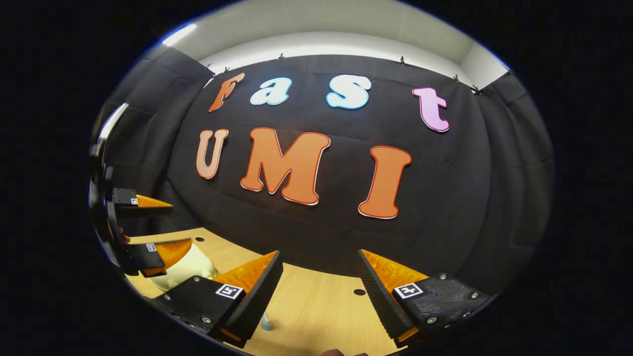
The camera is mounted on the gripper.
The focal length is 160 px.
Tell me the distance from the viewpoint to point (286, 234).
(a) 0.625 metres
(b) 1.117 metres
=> (a) 0.625 metres
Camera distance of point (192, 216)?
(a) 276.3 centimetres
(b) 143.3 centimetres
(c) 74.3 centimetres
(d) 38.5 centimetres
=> (c) 74.3 centimetres
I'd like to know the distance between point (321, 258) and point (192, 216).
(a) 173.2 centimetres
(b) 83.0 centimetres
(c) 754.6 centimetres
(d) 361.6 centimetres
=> (b) 83.0 centimetres
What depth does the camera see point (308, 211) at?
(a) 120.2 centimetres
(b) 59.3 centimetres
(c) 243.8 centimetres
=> (b) 59.3 centimetres
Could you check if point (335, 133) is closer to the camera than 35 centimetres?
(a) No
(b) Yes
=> (a) No
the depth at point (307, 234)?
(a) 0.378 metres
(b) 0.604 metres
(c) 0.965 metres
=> (b) 0.604 metres
